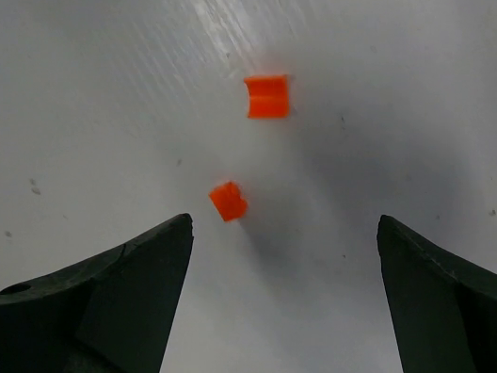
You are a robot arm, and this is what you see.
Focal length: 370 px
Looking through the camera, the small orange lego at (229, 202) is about seventeen centimetres away.
